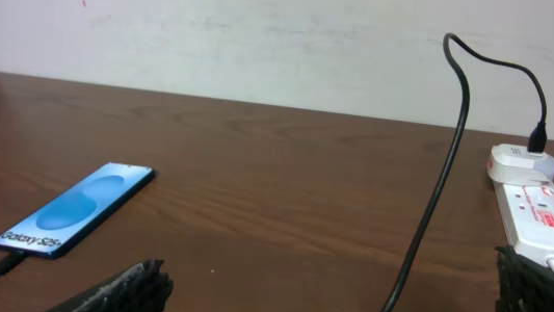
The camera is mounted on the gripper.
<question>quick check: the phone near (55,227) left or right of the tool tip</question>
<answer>The answer is left.</answer>
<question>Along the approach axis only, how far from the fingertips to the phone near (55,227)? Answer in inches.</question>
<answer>8.2 inches along the approach axis.</answer>
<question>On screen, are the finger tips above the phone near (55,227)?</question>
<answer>No.</answer>
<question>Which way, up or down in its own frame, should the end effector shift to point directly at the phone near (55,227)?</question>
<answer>Move down.</answer>
